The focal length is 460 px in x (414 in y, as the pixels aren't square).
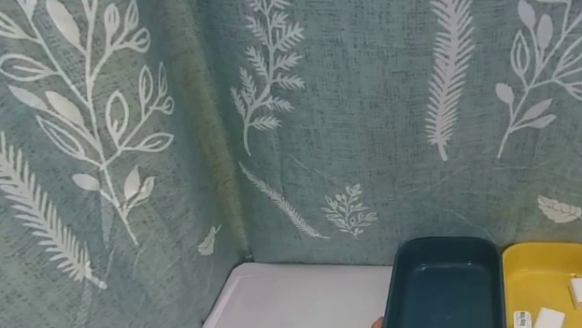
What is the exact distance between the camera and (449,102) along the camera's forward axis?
491mm

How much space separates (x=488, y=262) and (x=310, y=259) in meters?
0.29

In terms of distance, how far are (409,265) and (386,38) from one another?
0.41 meters

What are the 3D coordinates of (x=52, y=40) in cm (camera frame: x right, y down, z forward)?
(-19.1, -11.1, 46.5)

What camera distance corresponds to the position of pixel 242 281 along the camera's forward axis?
0.79 meters

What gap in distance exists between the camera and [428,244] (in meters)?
0.71

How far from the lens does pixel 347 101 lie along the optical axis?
520mm

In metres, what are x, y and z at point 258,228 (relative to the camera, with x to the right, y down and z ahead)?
(-0.049, 0.113, 0.751)

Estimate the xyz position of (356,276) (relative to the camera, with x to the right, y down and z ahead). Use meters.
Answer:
(0.107, 0.211, 0.768)

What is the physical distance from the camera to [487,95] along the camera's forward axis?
48.5cm

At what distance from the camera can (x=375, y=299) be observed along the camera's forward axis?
0.74 metres

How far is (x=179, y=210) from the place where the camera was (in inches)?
23.41

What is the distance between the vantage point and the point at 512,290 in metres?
0.64

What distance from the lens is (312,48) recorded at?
50.0 centimetres
